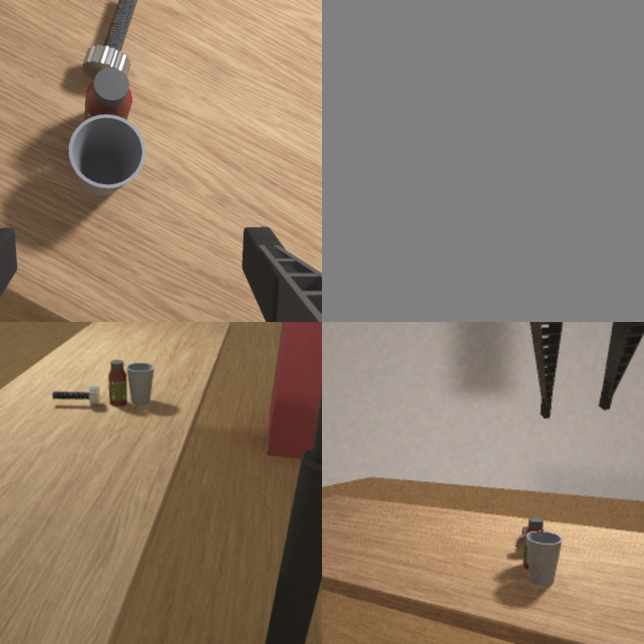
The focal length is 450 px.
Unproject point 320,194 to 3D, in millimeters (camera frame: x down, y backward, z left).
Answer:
(37, -500, -175)

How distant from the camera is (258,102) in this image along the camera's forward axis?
0.516m

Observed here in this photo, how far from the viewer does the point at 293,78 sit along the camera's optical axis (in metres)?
0.532

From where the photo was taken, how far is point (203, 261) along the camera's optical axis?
45.7cm

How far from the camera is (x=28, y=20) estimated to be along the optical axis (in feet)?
1.611

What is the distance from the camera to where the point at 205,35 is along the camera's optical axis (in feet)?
1.728

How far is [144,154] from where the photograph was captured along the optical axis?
0.385m

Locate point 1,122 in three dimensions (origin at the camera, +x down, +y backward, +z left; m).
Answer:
(-0.040, -0.457, 0.164)

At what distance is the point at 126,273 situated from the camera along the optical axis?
1.444ft

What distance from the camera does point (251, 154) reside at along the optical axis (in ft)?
1.632

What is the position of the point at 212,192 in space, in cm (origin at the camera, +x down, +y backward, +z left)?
(3.4, -47.8, -5.4)

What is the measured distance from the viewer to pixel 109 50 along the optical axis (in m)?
0.448
